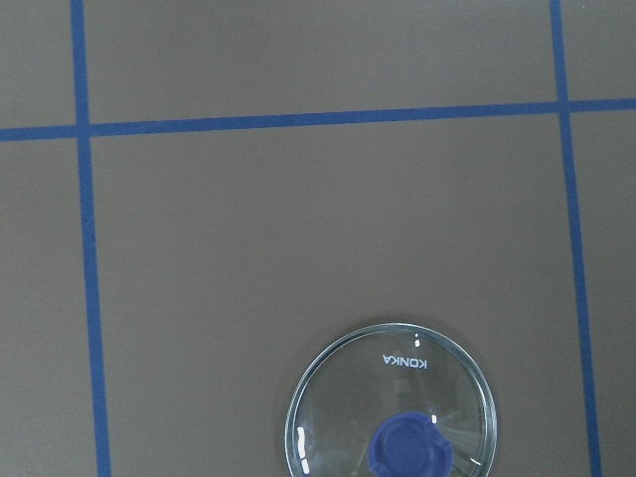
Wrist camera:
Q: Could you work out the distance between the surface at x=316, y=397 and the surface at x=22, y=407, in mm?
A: 230 mm
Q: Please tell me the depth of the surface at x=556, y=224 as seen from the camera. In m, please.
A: 0.406 m
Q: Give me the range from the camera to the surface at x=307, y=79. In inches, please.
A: 15.2 in
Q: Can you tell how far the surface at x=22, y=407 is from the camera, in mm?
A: 357 mm
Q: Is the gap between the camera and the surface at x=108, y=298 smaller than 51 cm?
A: yes
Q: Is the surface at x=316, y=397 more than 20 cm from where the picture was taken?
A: yes
